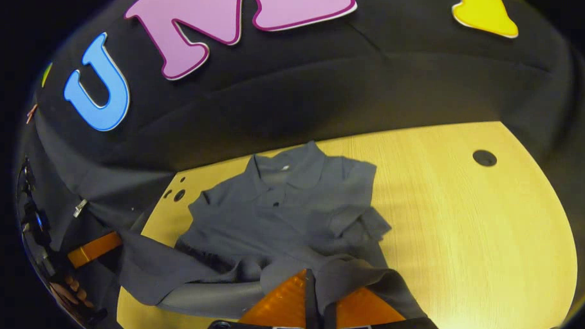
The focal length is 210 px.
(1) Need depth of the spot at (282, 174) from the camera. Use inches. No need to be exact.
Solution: approximately 18 inches
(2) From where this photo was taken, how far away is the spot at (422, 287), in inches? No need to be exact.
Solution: approximately 7 inches
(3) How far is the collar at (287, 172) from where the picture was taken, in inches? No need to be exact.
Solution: approximately 18 inches
